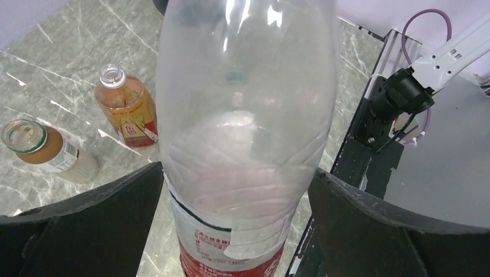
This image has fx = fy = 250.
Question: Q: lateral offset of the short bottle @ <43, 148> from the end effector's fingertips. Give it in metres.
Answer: left: 0.244 m

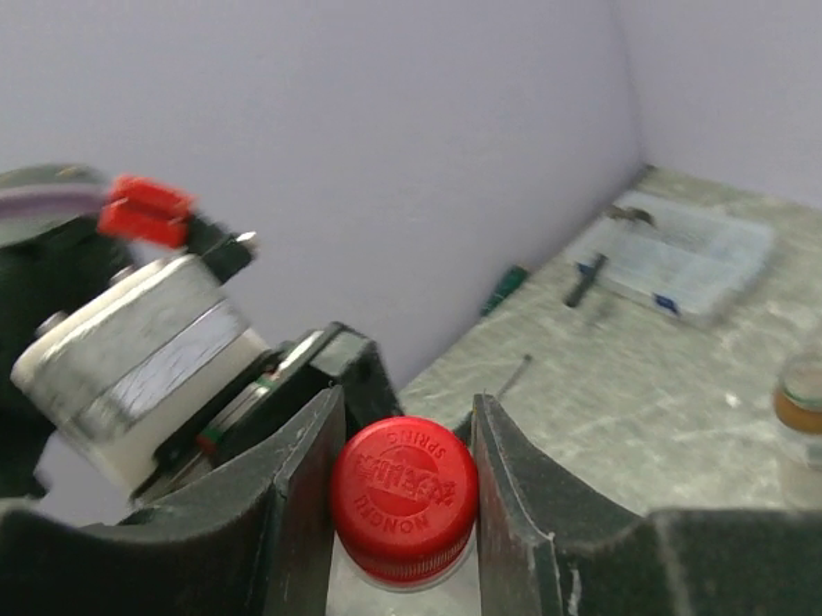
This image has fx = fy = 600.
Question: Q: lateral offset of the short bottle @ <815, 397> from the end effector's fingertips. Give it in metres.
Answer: right: 0.258 m

